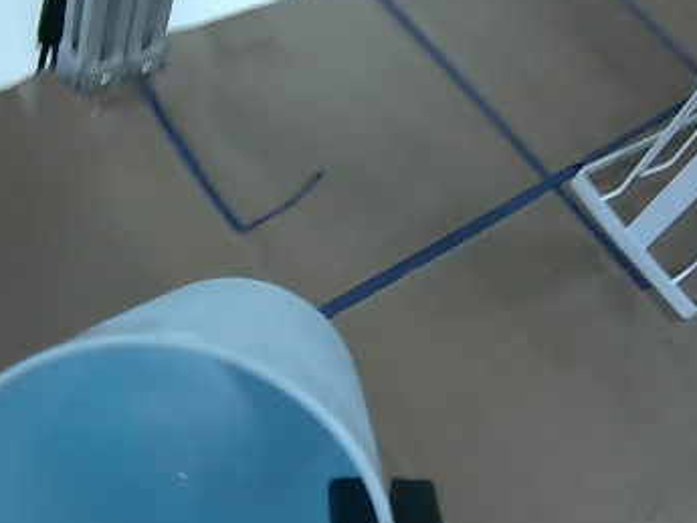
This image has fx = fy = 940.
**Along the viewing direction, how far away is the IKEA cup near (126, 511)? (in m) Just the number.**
0.20

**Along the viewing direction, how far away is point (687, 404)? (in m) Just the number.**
0.64

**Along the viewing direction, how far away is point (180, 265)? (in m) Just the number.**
0.57

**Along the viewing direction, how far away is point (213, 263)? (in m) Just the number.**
0.58

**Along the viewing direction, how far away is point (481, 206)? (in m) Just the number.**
0.67

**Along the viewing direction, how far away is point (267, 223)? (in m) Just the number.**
0.61

